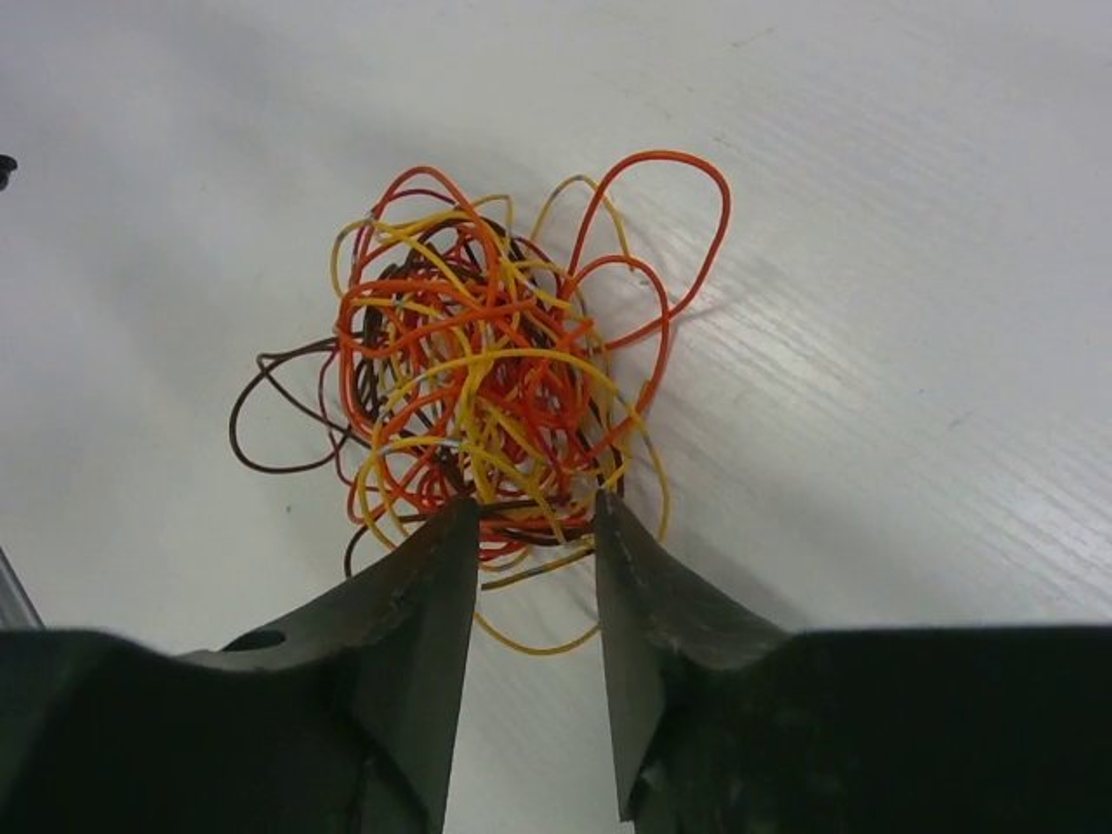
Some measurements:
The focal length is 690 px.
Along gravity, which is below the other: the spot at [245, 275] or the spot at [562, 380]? The spot at [245, 275]
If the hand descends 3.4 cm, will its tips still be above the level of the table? Yes
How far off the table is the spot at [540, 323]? Roughly 3.4 cm
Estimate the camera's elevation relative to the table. Roughly 18.3 cm
